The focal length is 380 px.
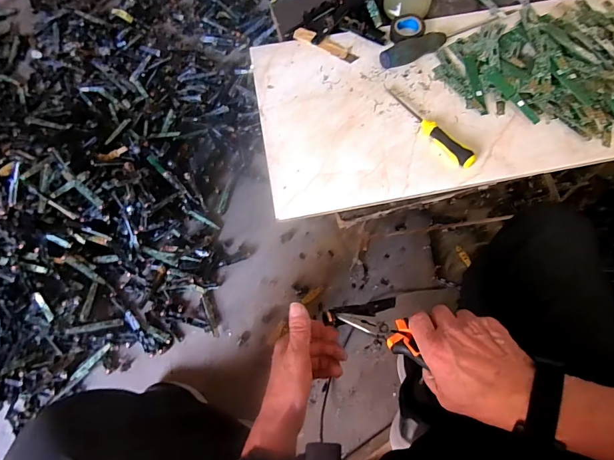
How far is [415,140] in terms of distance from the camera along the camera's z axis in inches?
18.95

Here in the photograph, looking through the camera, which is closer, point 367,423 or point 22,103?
point 367,423

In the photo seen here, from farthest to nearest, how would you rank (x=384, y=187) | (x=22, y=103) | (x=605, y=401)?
(x=22, y=103) → (x=384, y=187) → (x=605, y=401)

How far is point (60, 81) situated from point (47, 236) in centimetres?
52.3

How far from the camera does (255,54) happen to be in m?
0.548

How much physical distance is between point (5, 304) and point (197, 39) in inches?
33.02

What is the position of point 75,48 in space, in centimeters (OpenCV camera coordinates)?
(-65.8, -52.0, 111.0)

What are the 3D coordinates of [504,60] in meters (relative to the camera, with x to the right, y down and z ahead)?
(0.277, -0.238, 0.509)

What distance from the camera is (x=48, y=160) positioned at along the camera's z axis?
0.813 m

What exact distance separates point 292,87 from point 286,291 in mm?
473

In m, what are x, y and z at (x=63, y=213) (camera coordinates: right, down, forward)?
(-0.520, -0.036, 0.844)

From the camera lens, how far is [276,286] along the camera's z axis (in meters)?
0.863

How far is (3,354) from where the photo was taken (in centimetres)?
78.9

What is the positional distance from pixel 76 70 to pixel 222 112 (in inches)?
17.36

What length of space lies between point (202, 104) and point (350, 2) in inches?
22.41

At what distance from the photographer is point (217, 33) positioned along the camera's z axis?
3.677 ft

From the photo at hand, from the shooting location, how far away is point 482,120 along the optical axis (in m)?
0.488

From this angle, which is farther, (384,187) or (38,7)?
(38,7)

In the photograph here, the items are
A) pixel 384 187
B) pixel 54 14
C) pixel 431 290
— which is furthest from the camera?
pixel 54 14

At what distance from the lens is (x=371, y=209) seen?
0.463 m

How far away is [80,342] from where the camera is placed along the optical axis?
0.805 metres

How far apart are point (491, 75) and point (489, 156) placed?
122 mm
